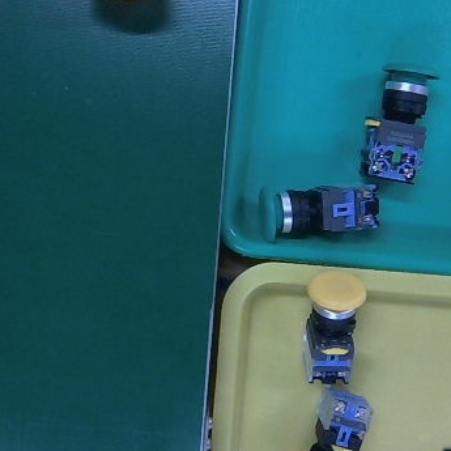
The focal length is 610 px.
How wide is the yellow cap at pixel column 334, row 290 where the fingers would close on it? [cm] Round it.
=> ~4 centimeters
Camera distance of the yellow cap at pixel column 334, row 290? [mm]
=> ~400 millimeters
